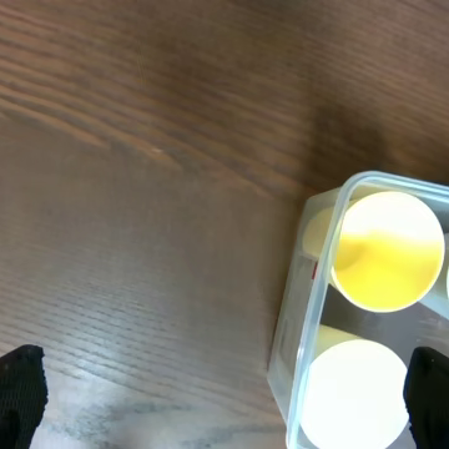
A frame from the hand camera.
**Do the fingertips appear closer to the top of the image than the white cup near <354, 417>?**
Yes.

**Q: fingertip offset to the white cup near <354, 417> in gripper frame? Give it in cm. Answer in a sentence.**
Head 8.5 cm right, 14.7 cm down and 10.3 cm forward.

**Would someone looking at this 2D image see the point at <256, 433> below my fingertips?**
Yes.

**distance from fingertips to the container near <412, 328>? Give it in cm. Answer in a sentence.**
It measures 31.4 cm.

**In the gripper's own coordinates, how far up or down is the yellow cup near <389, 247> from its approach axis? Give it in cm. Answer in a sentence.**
The up/down move of the end effector in its own frame that lines it up with the yellow cup near <389, 247> is 7.5 cm down.

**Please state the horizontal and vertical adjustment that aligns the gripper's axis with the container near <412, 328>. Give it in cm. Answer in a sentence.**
Aligning the claw with the container near <412, 328> in the gripper's frame takes 16.8 cm right and 16.5 cm down.

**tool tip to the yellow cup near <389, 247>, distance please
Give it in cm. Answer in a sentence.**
The gap is 24.3 cm.

